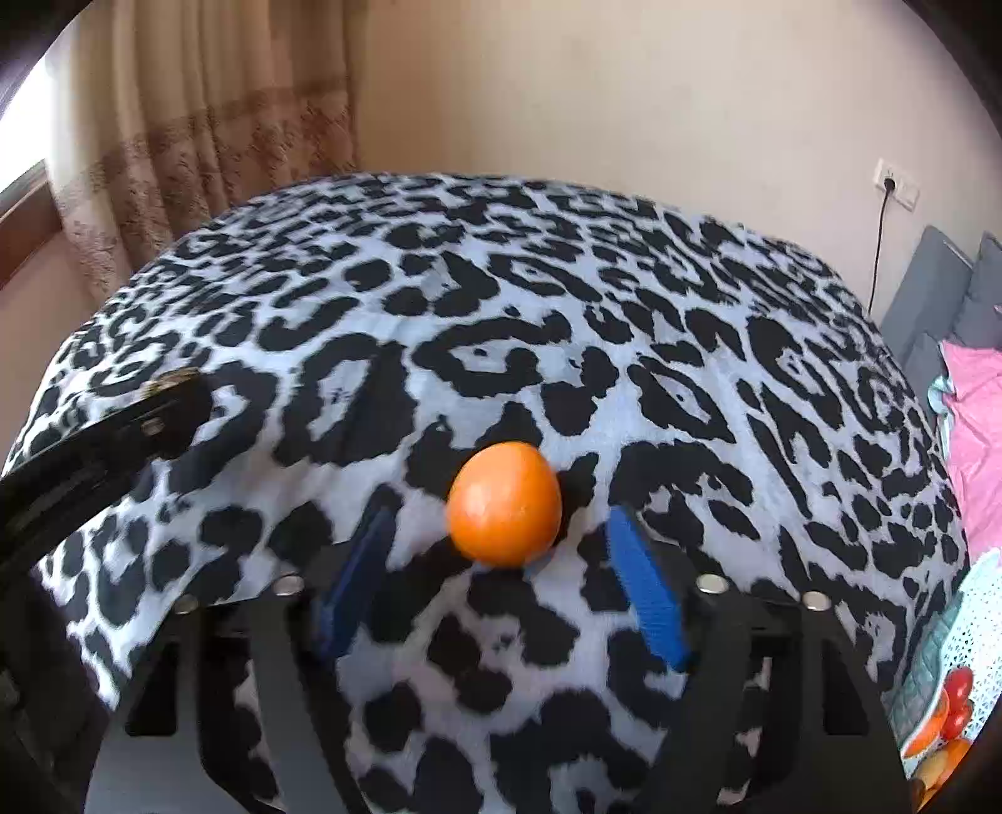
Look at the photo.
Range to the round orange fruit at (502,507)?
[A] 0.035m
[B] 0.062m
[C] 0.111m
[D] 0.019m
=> C
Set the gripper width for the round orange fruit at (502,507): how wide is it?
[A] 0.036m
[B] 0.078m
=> A
